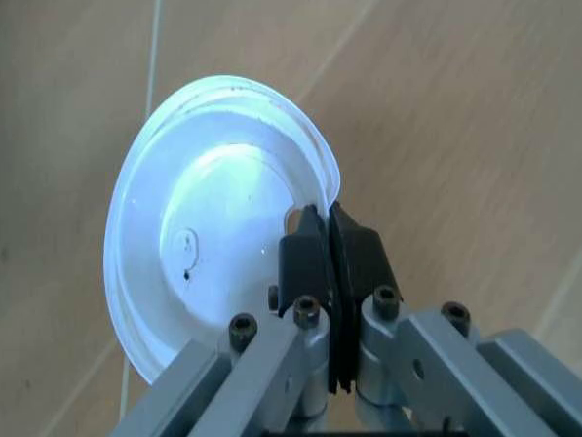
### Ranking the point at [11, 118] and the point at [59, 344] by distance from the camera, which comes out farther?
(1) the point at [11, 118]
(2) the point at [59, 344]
(1) the point at [11, 118]

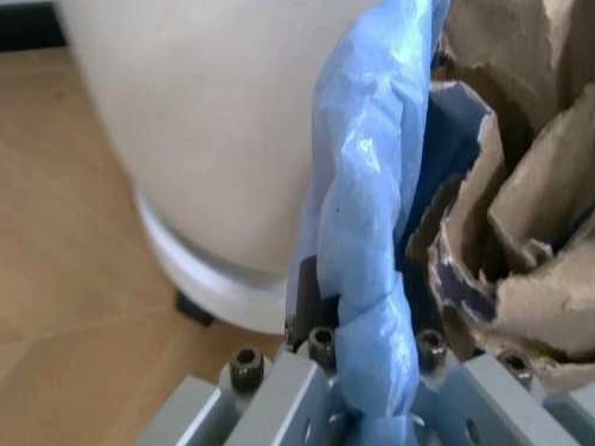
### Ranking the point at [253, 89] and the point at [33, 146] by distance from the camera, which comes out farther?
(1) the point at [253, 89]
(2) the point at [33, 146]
(2) the point at [33, 146]

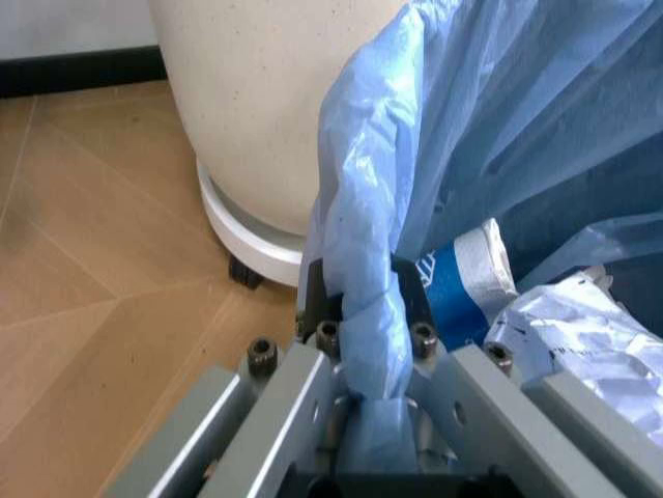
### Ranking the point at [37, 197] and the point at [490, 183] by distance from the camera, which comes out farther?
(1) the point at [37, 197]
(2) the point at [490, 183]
(1) the point at [37, 197]

